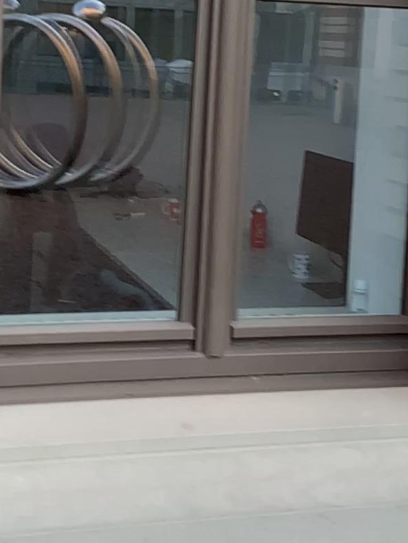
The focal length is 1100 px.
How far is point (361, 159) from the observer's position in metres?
2.97

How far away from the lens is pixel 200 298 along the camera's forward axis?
2.53 metres

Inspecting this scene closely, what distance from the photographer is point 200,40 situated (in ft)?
7.69

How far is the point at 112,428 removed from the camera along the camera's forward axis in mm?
2243

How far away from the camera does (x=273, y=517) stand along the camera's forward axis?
2.30 metres

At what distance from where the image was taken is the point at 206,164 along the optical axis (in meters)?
2.41

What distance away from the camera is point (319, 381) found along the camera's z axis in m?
2.58

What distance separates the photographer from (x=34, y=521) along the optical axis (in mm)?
2124

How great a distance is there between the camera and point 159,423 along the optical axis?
7.52ft
